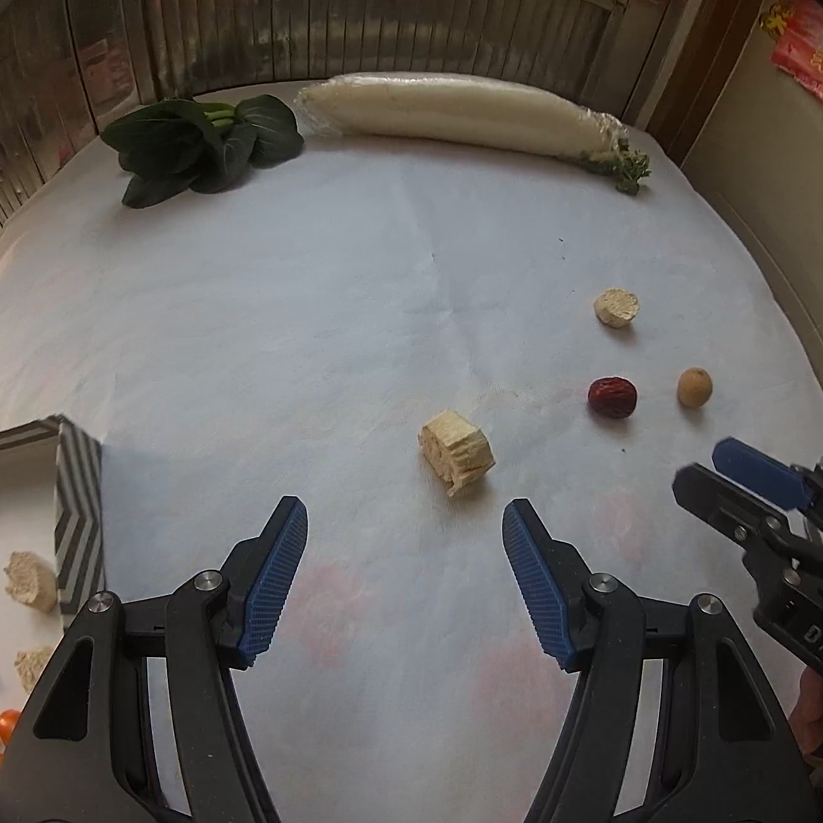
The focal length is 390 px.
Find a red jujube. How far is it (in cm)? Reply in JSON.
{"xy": [612, 396], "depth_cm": 17.8}
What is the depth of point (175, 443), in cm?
16.1
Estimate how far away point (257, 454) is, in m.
0.16
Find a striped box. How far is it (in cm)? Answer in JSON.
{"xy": [72, 480], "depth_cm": 12.3}
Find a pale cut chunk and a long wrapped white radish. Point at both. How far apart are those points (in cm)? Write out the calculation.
Pale cut chunk: pixel (458, 460), depth: about 14.7 cm
Long wrapped white radish: pixel (459, 114), depth: about 25.8 cm
Offset in the image plane: about 27.4 cm
Depth offset = 25.8 - 14.7 = 11.1 cm
Total distance = sqrt(offset in the image plane^2 + depth offset^2) = sqrt(27.4^2 + 11.1^2) = 29.6 cm
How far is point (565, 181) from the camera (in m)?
0.29
